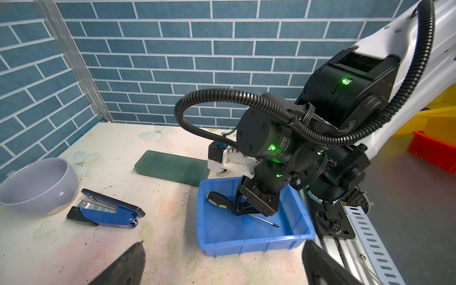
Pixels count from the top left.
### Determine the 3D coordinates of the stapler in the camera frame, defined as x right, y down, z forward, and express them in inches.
[-9.4, 4.5, 12.9]

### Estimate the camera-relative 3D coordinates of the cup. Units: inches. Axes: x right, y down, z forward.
[-16.5, 2.8, 14.1]

